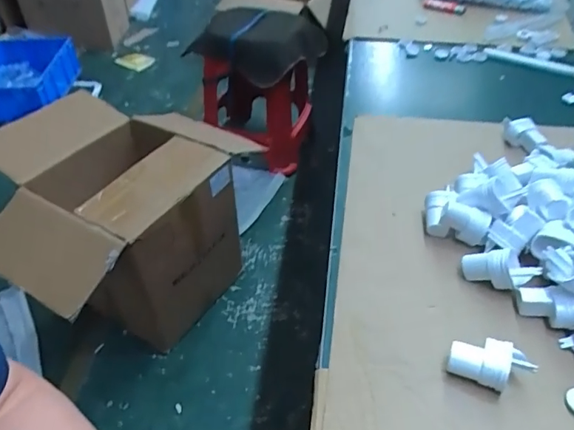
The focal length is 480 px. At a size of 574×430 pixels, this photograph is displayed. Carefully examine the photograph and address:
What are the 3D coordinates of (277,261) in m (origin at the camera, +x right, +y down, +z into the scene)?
(-0.027, 0.137, 1.396)

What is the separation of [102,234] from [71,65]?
160.7cm

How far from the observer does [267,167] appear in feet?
5.67

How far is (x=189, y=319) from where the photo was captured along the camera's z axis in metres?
1.23

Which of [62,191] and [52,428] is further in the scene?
[62,191]

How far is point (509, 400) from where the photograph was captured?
365 mm

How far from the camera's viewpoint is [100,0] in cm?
242.0

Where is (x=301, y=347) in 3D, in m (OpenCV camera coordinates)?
(0.035, 0.330, 1.191)

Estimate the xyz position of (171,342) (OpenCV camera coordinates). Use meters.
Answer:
(-0.293, 0.322, 1.208)

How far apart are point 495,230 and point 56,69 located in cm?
226.5

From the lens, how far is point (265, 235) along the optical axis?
1.52m

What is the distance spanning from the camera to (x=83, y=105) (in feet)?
4.16

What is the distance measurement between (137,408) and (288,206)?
762 millimetres

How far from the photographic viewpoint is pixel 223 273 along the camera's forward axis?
1.29 m

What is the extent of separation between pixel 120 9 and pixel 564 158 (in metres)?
2.55

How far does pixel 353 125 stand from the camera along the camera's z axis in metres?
0.65

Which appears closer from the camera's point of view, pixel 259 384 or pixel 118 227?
pixel 118 227

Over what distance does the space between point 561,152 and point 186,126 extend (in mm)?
943

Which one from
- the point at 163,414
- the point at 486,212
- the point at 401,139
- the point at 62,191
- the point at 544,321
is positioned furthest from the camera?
the point at 62,191

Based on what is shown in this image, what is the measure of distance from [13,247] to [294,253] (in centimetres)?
75.3

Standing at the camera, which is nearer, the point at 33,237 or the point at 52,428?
the point at 52,428

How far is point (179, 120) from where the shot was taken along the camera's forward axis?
1357 millimetres

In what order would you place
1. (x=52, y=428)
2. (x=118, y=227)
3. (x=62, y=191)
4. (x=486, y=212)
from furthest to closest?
(x=62, y=191), (x=118, y=227), (x=486, y=212), (x=52, y=428)
